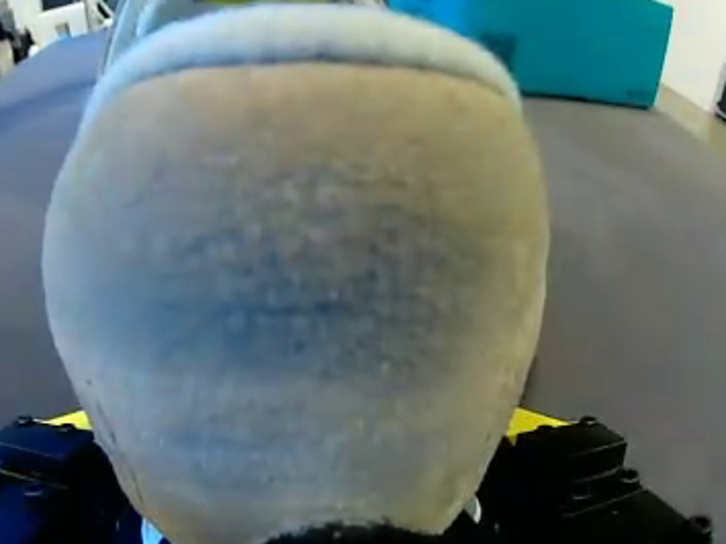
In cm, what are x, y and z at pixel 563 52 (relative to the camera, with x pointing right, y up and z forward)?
(21.3, 21.7, 36.6)

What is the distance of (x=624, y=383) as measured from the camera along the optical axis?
14.6 cm

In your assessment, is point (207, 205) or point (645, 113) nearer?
point (207, 205)

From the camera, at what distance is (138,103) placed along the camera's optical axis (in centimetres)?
4.3

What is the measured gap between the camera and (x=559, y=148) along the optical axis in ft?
0.990

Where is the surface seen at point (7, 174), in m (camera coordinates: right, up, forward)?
(-0.258, 0.068, 0.230)

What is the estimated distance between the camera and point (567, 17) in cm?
34.0

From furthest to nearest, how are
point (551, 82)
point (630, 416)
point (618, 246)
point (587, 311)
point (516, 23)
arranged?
point (551, 82)
point (516, 23)
point (618, 246)
point (587, 311)
point (630, 416)

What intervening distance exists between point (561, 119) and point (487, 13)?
11.7 centimetres

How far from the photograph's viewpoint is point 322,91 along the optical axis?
4.5 cm

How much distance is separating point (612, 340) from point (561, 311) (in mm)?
27

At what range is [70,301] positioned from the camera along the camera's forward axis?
4.7 cm

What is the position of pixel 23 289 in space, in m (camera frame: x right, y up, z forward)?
(-0.157, -0.011, 0.155)

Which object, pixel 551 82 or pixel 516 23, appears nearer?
pixel 516 23

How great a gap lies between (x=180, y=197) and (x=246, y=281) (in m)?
0.012

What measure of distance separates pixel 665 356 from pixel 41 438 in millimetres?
217

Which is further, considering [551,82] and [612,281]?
[551,82]

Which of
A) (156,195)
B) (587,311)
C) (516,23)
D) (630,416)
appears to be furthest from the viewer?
(516,23)

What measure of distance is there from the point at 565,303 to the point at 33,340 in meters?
0.227

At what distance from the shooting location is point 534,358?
0.155 m

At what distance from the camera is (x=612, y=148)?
31.6 centimetres

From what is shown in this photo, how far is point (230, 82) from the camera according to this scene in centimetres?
4.4

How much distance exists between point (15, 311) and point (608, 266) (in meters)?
0.286
